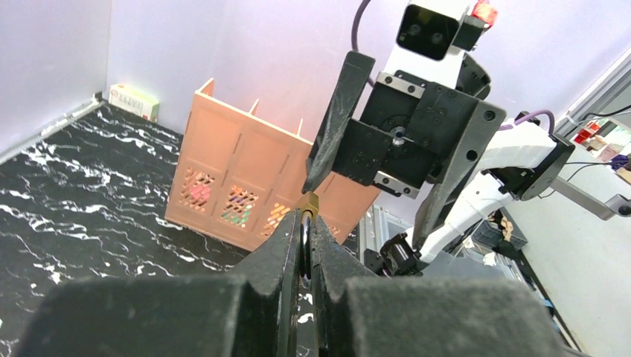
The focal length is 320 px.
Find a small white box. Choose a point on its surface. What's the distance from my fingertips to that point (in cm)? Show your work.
Where the fingertips would meet: at (304, 220), depth ≈ 14.9 cm
Small white box: at (132, 100), depth ≈ 80.3 cm
Forward = object depth - fingertip depth = 80.3 - 14.9 = 65.4 cm
Right of the fingertips ≈ -44.3 cm
Down from the fingertips ≈ -22.1 cm
Total distance = √(forward² + right² + down²) = √(65.4² + (-44.3)² + (-22.1)²) = 82.0 cm
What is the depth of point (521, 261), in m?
2.580
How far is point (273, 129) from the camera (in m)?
0.484
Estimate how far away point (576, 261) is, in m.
2.266
